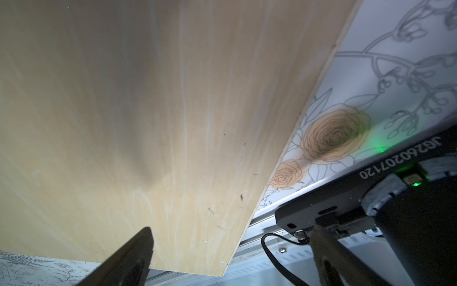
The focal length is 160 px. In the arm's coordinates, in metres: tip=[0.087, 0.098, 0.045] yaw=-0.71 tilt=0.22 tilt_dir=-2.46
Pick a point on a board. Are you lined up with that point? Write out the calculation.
Board: pixel (154, 98)
Going straight down, the gripper lands at: (233, 190)
Error right in the picture ~ -0.040 m
Error up in the picture ~ 0.066 m
Picture right, in the arm's axes = (cos(yaw), sin(yaw)) = (cos(-0.71), sin(-0.71)) = (0.758, -0.652)
Picture up, in the arm's axes = (-sin(yaw), cos(yaw)) = (0.652, 0.758)
Move = error right * picture right + error up * picture up = -0.040 * (0.758, -0.652) + 0.066 * (0.652, 0.758) = (0.013, 0.076) m
Target = tip + move = (0.087, 0.098) + (0.013, 0.076) = (0.100, 0.174) m
Length of the move = sqrt(0.013**2 + 0.076**2) = 0.077 m
Lined up (within 0.02 m)? 0.077 >= 0.02, so no
